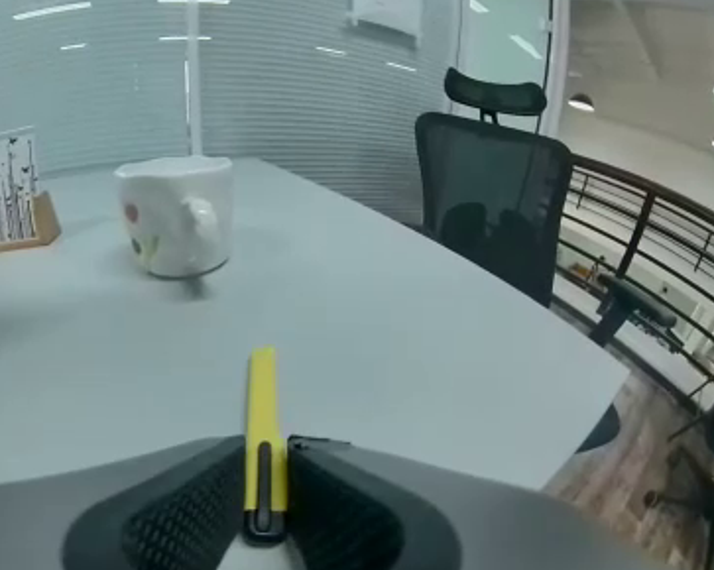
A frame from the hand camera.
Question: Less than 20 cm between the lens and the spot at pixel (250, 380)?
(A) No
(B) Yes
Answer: B

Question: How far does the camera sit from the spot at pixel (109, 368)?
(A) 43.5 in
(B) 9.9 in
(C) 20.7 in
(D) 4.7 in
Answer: D

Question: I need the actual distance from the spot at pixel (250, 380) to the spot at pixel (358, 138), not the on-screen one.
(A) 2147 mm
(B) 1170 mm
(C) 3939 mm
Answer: B

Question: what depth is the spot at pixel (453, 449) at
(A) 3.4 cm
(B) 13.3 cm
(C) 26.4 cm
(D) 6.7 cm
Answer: B

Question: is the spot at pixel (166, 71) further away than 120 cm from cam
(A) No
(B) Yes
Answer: A

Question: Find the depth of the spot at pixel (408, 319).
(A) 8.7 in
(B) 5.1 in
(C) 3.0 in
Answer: A

